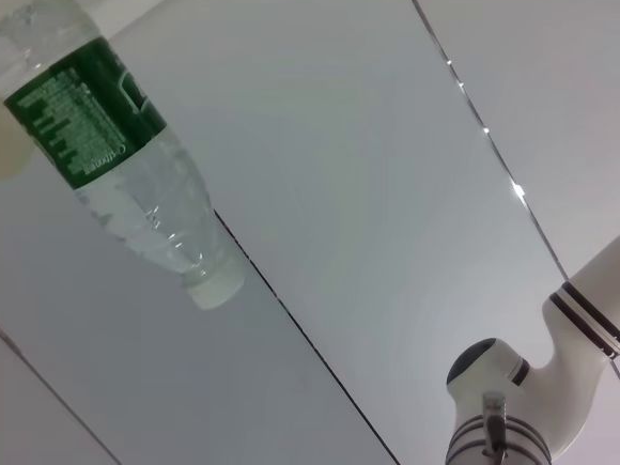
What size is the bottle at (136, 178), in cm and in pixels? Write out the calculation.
Real size ≈ 17.5 cm
Opposite edges: (10, 14), (229, 298)
Size in pixels = √((229 − 10)² + (298 − 14)²) = 359 px
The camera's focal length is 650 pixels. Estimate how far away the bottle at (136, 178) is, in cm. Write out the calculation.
Distance from the camera = focal length × real size ÷ size in pixels = 650 × 17.5 ÷ 359 = 31.7 cm
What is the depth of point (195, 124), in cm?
92.0
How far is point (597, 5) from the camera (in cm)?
75.0
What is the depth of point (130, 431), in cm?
69.8
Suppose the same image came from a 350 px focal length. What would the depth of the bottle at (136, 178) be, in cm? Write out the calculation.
Distance from the camera = focal length × real size ÷ size in pixels = 350 × 17.5 ÷ 359 = 17.1 cm
